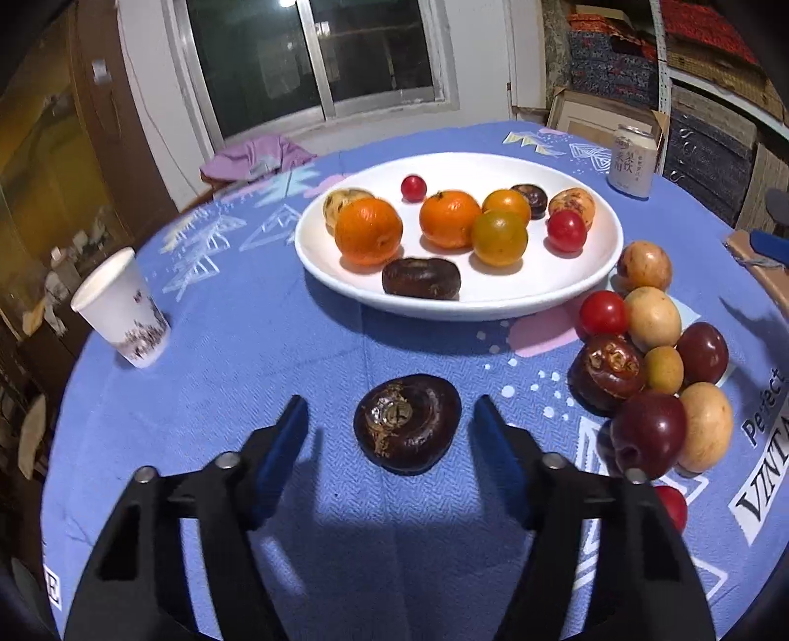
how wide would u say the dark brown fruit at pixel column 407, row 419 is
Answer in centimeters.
4.0cm

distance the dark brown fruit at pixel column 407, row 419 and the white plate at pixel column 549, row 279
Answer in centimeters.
13.5cm

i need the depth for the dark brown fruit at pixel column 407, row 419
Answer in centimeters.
Close to 11.2cm.

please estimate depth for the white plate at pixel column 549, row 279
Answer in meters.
It's 0.178m away.

